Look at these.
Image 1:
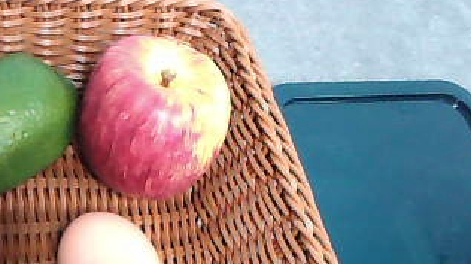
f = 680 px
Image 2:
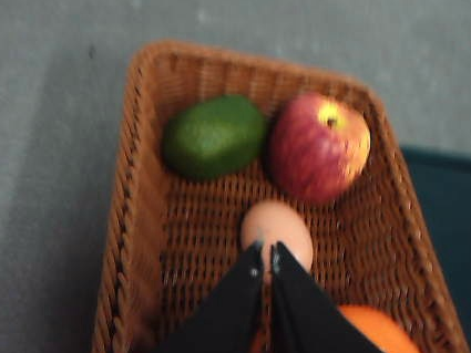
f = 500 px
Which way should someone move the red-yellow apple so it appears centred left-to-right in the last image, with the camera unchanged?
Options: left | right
left
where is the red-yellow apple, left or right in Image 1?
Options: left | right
left
